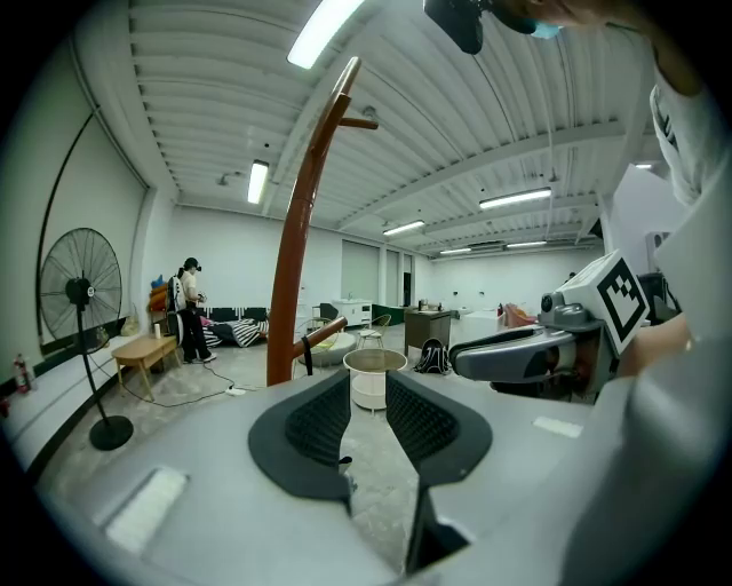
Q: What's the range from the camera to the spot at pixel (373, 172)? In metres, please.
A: 2.23 m
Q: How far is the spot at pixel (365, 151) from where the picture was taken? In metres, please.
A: 1.82 m
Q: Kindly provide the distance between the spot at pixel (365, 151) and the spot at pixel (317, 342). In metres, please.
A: 2.39 m
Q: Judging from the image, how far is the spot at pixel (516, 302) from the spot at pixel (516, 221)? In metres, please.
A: 2.47 m
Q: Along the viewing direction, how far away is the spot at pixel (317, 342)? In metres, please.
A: 0.22 m
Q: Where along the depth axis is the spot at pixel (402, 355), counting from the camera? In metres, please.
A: 1.63 m
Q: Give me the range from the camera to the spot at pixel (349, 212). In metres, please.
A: 3.56 m
